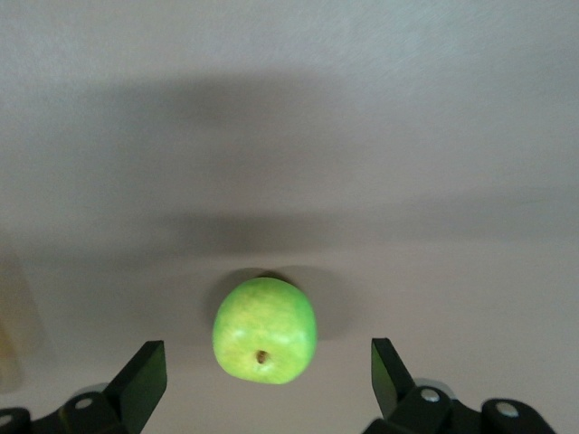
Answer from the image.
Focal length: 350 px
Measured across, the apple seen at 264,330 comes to 3.1 inches.
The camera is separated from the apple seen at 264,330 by 9.7 inches.
